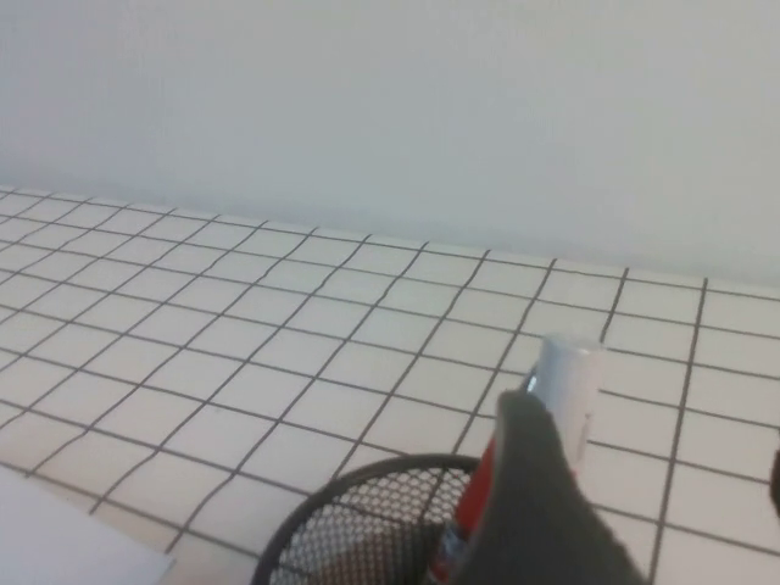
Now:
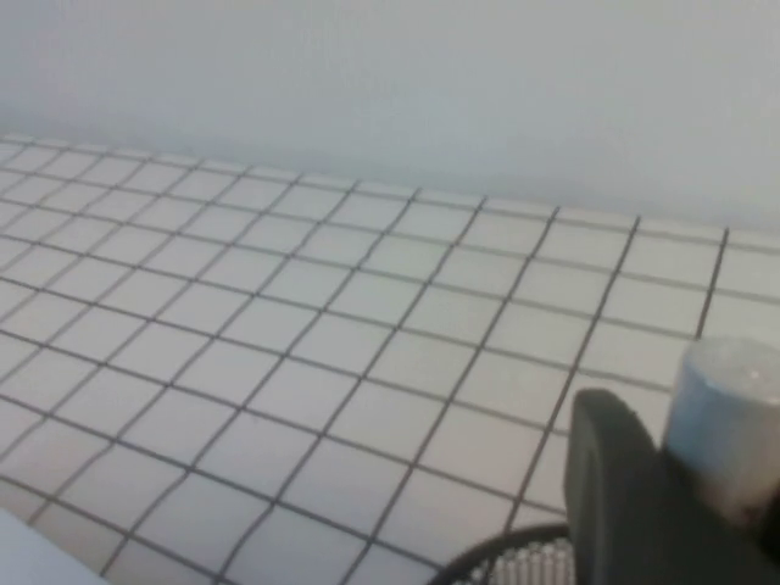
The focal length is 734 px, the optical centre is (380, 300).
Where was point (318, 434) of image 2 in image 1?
[275, 421]
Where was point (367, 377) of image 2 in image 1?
[319, 377]
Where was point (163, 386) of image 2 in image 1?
[135, 386]
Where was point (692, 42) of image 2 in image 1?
[592, 108]
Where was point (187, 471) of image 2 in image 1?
[155, 450]
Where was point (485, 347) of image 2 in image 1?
[422, 355]
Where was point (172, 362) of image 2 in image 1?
[143, 367]
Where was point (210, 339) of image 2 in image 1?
[178, 349]
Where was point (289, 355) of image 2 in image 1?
[250, 361]
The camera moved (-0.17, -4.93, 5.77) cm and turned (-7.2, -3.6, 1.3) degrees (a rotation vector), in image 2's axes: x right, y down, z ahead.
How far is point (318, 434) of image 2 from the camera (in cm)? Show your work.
Match in image 1: (275, 421)
Lens distortion: small
Without the rotation = (275, 421) rotated by (7.2, 3.6, -1.3) degrees = (324, 329)
Parallax in y = 329 - 434 = -105 px
Pixels from centre = 329 - 300 = 29 px
Depth = (focal length × move down - pixels from centre × move ahead) / parallax = (734 × (-4.93) - 29 × 5.77) / (-105) = (-3618.62 - 167.33) / (-105) = -3785.95 / (-105) = 36.1 cm
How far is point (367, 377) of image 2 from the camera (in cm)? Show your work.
Match in image 1: (319, 377)
Lens distortion: small
Without the rotation = (319, 377) rotated by (7.2, 3.6, -1.3) degrees = (366, 285)
Parallax in y = 285 - 377 = -92 px
Pixels from centre = 285 - 300 = -15 px
Depth = (focal length × move down - pixels from centre × move ahead) / parallax = (734 × (-4.93) - (-15) × 5.77) / (-92) = (-3618.62 - (-86.55)) / (-92) = -3532.07 / (-92) = 38.4 cm
